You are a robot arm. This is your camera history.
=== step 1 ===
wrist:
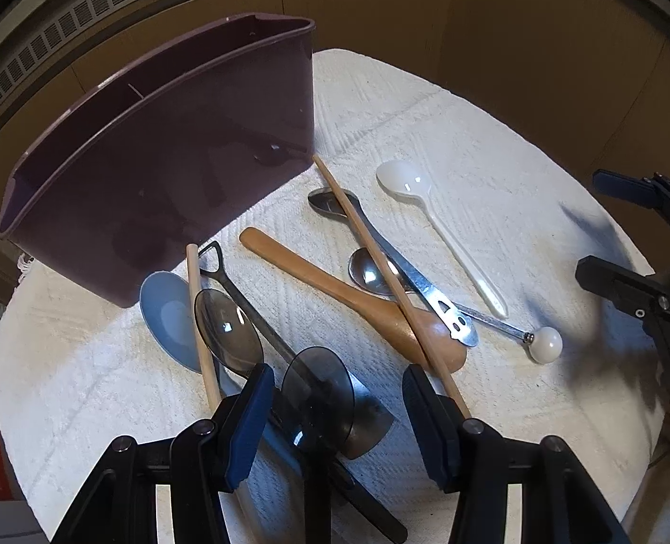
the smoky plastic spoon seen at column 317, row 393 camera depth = 0.129 m
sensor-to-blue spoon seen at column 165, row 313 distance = 0.137 m
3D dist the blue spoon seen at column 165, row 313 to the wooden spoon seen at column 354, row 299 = 0.103 m
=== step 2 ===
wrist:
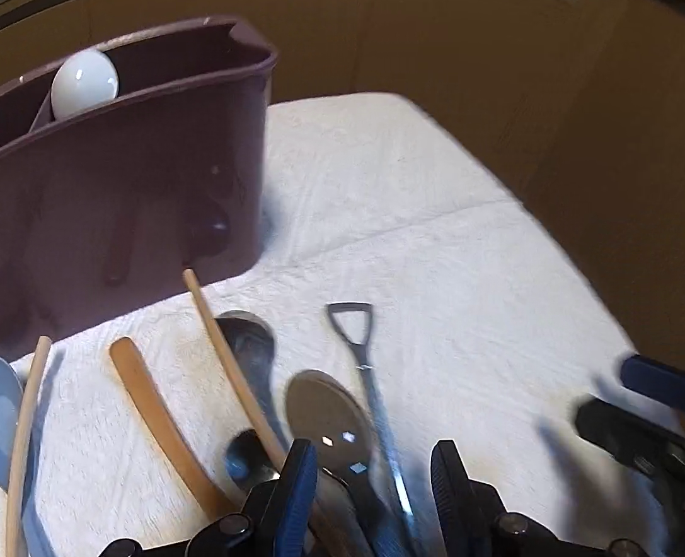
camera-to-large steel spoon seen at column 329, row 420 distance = 0.149 m
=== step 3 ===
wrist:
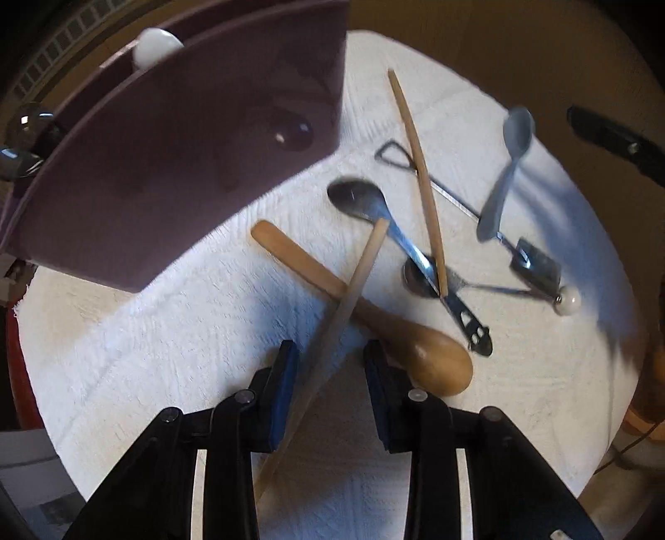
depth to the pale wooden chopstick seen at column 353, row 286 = 0.130 m
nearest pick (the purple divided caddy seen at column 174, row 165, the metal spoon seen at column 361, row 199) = the purple divided caddy
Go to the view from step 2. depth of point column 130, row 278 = 0.152 m
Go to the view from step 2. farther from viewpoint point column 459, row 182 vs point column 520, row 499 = point column 459, row 182
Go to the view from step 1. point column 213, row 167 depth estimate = 0.137 m
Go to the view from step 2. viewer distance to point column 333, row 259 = 0.202 m
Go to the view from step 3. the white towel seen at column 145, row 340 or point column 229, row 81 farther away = the white towel seen at column 145, row 340
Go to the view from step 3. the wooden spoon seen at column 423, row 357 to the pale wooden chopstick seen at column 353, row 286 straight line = 0.050 m
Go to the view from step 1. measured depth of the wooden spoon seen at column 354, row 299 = 0.152 m
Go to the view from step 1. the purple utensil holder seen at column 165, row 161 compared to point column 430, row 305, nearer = the purple utensil holder seen at column 165, row 161
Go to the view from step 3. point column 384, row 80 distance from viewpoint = 0.172 m
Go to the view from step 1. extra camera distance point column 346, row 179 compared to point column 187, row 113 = 0.090 m
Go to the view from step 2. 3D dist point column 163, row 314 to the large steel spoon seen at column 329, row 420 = 0.092 m
